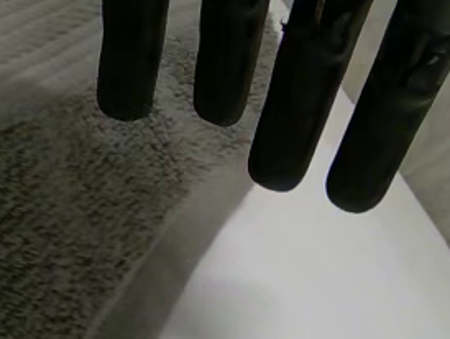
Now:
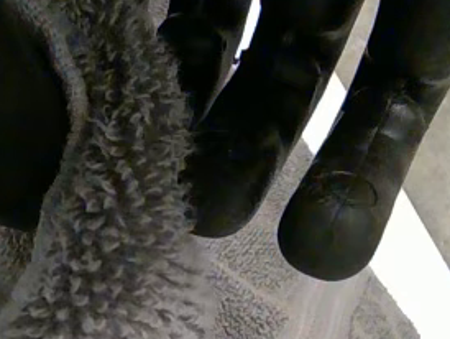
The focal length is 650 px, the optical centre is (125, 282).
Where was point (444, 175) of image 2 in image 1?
out of view
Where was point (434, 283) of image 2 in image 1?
out of view
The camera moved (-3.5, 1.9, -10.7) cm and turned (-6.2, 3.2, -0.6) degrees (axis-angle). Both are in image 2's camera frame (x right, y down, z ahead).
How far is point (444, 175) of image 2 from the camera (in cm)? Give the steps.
Same point in image 1: out of view, so can't triangulate
Depth by eye ≈ 62.9 cm
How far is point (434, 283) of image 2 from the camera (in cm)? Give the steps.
Same point in image 1: out of view, so can't triangulate
Depth by eye ≈ 57.7 cm
